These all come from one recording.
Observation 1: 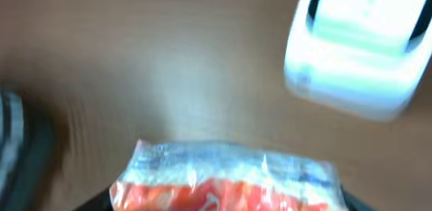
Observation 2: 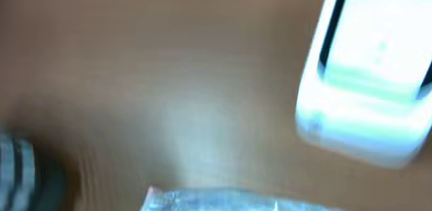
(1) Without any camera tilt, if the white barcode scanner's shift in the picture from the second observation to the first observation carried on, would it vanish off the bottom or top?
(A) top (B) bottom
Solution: A
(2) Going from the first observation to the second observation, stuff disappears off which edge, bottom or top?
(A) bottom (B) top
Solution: A
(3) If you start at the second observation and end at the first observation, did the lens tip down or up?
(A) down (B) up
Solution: A
